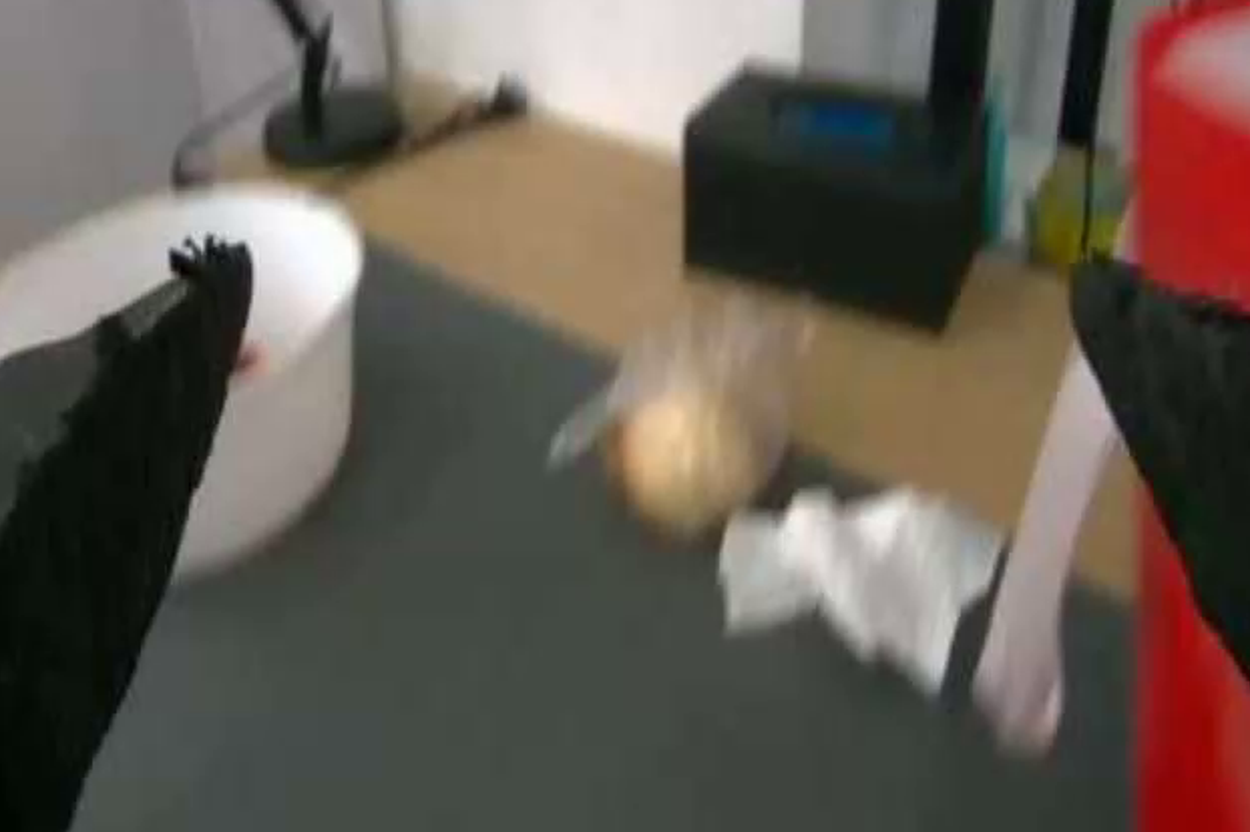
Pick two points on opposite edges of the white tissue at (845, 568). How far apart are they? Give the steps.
True span ≈ 12.0 cm
Endpoints: (727, 533), (967, 605)
Apparent span = √((967 − 727)² + (605 − 533)²) = 251 px
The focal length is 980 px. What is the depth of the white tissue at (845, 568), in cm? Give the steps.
Depth = focal length × true span ÷ apparent span = 980 × 12.0 ÷ 251 = 46.9 cm
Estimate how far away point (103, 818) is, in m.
0.423
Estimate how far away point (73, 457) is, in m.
0.083
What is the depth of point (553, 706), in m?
0.459
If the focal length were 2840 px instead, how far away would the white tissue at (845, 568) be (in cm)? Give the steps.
Depth = focal length × true span ÷ apparent span = 2840 × 12.0 ÷ 251 = 135.8 cm
